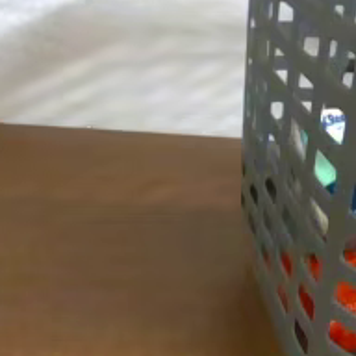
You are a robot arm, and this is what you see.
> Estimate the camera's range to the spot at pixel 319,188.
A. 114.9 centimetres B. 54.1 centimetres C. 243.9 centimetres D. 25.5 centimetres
D.
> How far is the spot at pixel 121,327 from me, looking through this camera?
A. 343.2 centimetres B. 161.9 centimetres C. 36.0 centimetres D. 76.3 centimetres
C.
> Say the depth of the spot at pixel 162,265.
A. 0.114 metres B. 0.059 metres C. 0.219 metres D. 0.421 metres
D.
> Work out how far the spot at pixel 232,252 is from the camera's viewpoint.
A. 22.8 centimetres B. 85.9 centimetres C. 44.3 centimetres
C.
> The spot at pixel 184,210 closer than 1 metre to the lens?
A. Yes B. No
A.
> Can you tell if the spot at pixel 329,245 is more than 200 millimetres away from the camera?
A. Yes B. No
A.
